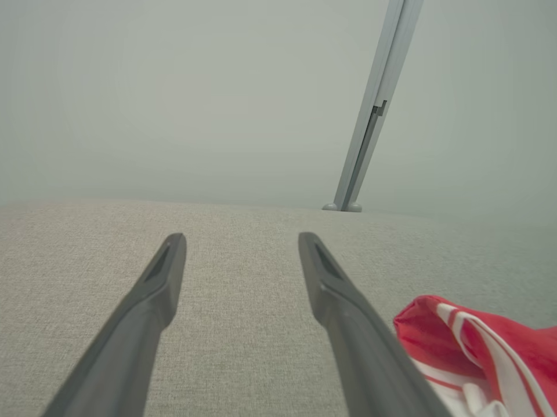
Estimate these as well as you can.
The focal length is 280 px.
- Estimate the camera's range to pixel x=260, y=299. Tell me briefly.
- The distance from the camera to pixel x=260, y=299 is 0.254 metres.
- Tell me the distance between the camera and pixel x=52, y=388. Tell me briefly.
- The image puts pixel x=52, y=388 at a depth of 0.158 metres.
- How far off is pixel x=87, y=80 from whoever took this picture? Tell me briefly.
- The camera depth at pixel x=87, y=80 is 0.554 metres.
